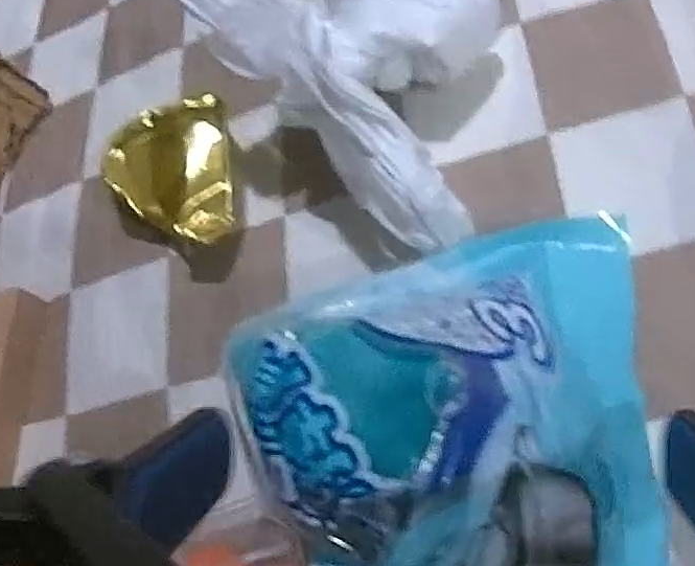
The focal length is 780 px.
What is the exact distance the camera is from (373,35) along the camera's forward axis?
0.620ft

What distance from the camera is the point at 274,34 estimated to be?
0.602ft

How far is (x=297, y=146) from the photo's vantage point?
227 mm

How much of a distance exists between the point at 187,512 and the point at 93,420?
0.356 feet

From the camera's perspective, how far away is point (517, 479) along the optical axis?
0.121 meters

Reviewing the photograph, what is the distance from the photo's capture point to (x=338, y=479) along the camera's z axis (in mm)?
129

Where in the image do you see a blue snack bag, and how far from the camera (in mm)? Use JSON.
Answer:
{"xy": [439, 393], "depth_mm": 125}

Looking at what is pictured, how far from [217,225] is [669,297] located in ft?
0.393

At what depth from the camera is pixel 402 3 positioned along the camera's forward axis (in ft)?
0.615

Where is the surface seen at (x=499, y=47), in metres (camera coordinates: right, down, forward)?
(0.043, -0.068, 0.215)

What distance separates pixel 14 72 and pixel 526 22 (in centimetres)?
20.0

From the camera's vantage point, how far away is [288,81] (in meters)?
0.184

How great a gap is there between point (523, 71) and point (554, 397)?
0.363ft

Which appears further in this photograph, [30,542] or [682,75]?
[682,75]

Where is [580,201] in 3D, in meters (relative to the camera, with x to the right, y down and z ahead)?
(0.058, -0.020, 0.189)

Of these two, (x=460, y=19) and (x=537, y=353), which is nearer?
(x=537, y=353)

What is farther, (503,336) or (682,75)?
(682,75)

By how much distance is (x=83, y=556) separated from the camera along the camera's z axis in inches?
2.86
